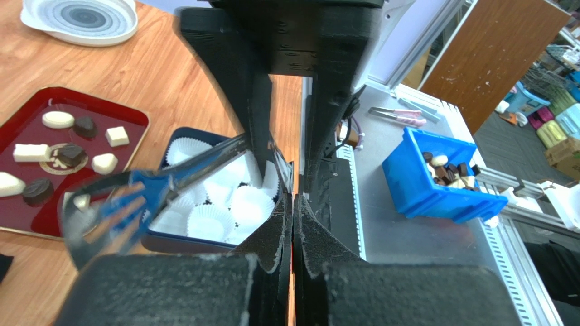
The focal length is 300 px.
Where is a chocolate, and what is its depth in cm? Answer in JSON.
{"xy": [39, 189], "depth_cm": 37.0}
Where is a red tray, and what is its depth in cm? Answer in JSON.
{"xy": [29, 220], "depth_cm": 35.8}
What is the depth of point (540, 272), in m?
0.874
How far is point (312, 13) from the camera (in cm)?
11.5
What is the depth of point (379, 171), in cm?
66.4
